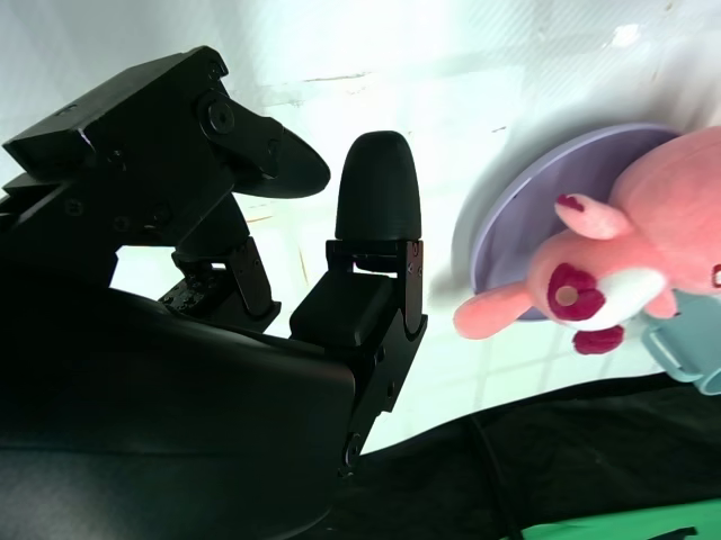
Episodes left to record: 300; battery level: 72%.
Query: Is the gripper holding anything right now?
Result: No, its black fingers are empty.
Query: Depth-wise, pixel <276, 68> or pixel <523, 489>: which comes first? Answer in a sentence.
Result: Of the two, pixel <276, 68> and pixel <523, 489>, the one nearest the camera is pixel <276, 68>.
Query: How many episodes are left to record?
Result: There are 300 episodes left to record.
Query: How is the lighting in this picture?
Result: The light is bright and washes out parts of the white surface, while the gripper looks very dark.
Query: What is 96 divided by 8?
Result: 12
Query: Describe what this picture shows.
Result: A black robotic gripper is over a white surface, with a pink plush toy lying on a round purple dish to the right and a light blue-green object beside it.
Query: Checking: how far is the doll at <665, 215> from my camera right now? Answer in a sentence.
Result: The estimated depth of the doll at <665, 215> from the camera is 0.263 metres.
